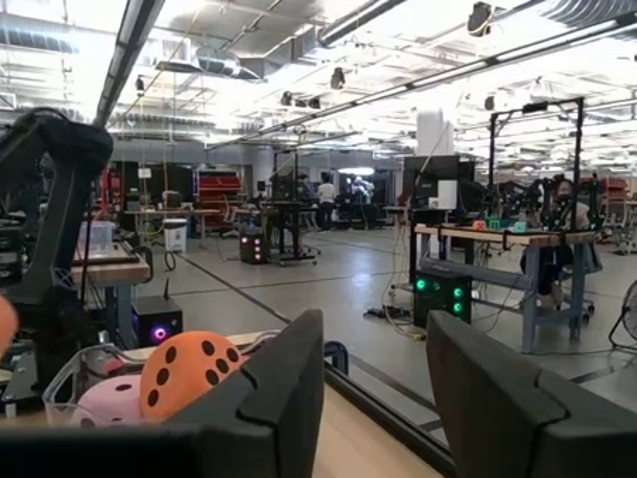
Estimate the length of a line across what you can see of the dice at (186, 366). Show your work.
True size: about 9.6 cm
Edges: (142, 397), (225, 339)
Size in pixels = sqrt((225 - 142)^2 + (397 - 339)^2) = 101 px
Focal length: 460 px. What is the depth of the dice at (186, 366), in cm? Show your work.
Depth = focal length * true size / size in pixels = 460 * 9.6 / 101 = 43.7 cm
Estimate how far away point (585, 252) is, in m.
3.252
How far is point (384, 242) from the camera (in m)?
6.327
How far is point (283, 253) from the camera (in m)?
6.168
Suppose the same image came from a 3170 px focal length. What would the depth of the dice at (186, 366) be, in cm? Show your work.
Depth = focal length * true size / size in pixels = 3170 * 9.6 / 101 = 301.3 cm
